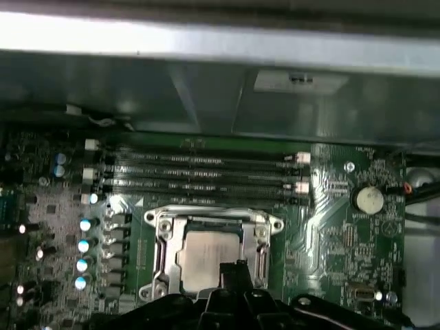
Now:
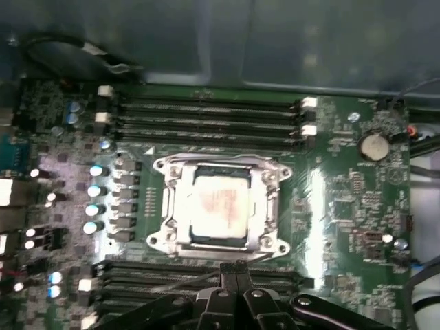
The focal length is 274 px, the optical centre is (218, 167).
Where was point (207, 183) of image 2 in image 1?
[198, 238]
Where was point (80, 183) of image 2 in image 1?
[70, 236]
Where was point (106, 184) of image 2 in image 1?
[96, 236]
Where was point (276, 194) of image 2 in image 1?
[267, 248]
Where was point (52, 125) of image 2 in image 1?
[39, 174]
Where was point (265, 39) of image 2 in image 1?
[256, 112]
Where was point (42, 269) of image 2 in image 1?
[33, 322]
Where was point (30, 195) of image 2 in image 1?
[19, 249]
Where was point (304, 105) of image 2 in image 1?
[298, 160]
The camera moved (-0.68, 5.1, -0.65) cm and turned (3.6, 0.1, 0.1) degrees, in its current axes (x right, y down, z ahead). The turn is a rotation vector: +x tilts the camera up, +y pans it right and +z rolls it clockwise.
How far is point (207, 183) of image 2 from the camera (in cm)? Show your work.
Same point in image 1: (198, 238)
Lens distortion: small
With the camera's turn undone = (198, 238) rotated by (-3.6, -0.1, -0.1) degrees = (197, 257)
Shift in y = 257 - 183 = 74 px
Pixels from centre = 257 - 167 = 90 px
Depth = (focal length * move down - pixels from centre * move ahead) / shift = (274 * 5.1 - 90 * (-0.65)) / 74 = (1397.4 - (-58.5)) / 74 = 1455.9 / 74 = 19.7 cm
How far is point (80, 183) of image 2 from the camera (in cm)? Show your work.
Same point in image 1: (70, 236)
Lens distortion: small
With the camera's turn undone = (70, 236) rotated by (-3.6, -0.1, -0.1) degrees = (67, 255)
Shift in y = 255 - 183 = 72 px
Pixels from centre = 255 - 167 = 88 px
Depth = (focal length * move down - pixels from centre * move ahead) / shift = (274 * 5.1 - 88 * (-0.65)) / 72 = (1397.4 - (-57.2)) / 72 = 1454.6 / 72 = 20.2 cm
